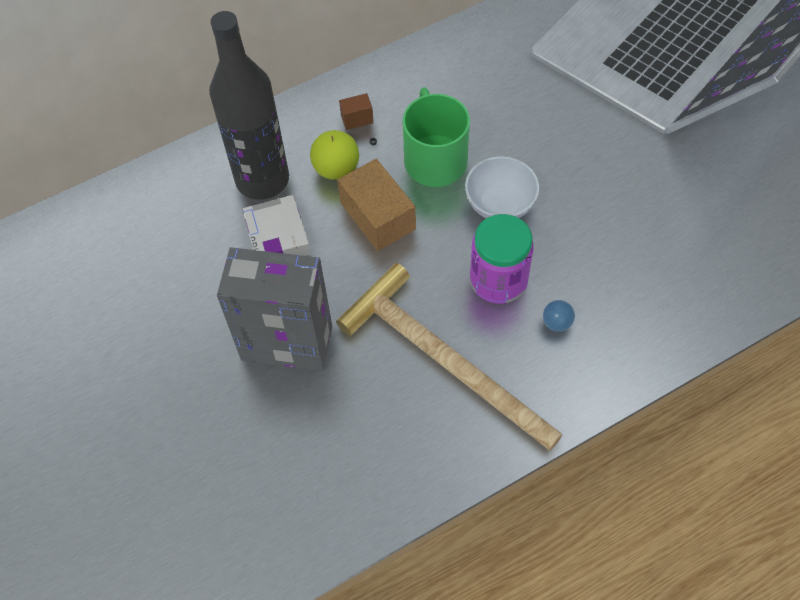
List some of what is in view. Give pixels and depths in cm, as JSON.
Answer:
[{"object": "bowl", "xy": [501, 187], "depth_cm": 140.5}, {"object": "block", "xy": [356, 111], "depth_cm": 143.5}]

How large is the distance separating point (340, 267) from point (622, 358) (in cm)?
37.9

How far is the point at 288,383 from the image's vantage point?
1278 mm

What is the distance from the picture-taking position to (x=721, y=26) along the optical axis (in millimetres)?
1522

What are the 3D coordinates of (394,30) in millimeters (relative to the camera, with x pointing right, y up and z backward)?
(-10, 483, -1852)

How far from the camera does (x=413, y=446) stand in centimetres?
123.4

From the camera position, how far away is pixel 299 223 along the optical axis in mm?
1357

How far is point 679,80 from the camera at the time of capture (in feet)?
4.840

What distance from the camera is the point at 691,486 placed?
2160mm

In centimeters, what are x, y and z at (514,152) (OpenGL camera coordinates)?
(15.9, 20.5, -143.8)

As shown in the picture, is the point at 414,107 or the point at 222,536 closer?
the point at 222,536

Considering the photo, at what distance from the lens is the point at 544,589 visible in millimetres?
2066

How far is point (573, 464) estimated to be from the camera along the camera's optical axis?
2190 mm

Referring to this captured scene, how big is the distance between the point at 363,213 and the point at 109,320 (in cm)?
35.4

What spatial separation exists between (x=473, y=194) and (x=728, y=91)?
35.5cm

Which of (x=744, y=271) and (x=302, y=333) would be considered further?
(x=744, y=271)

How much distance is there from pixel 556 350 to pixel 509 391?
82mm
